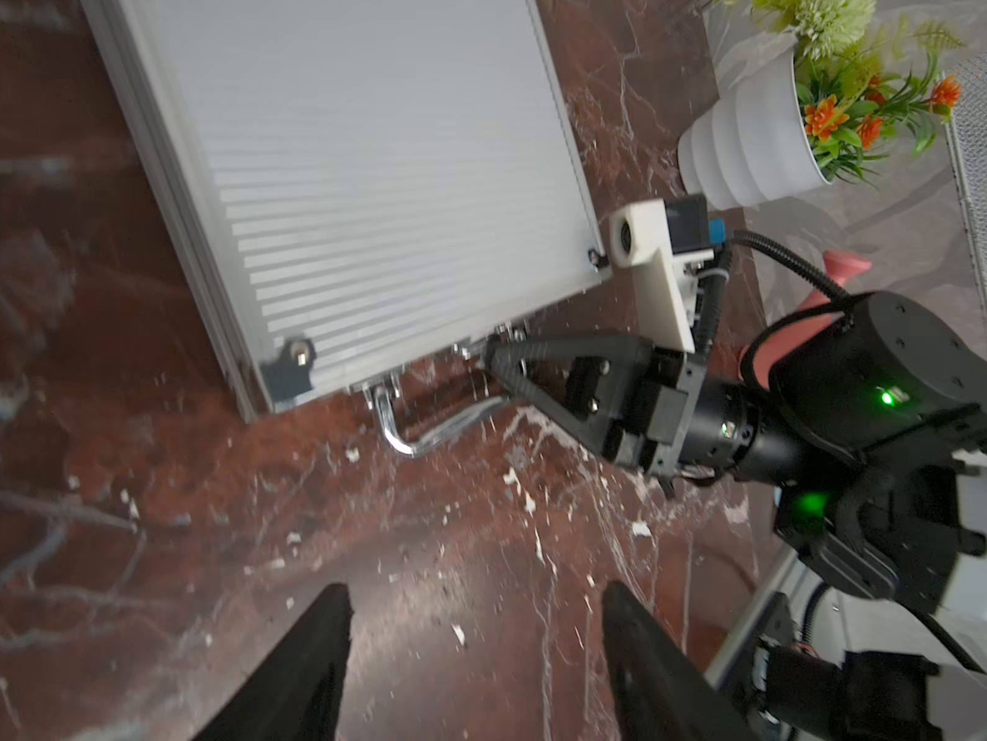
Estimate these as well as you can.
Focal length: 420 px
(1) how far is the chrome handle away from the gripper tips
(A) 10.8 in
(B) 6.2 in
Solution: (B) 6.2 in
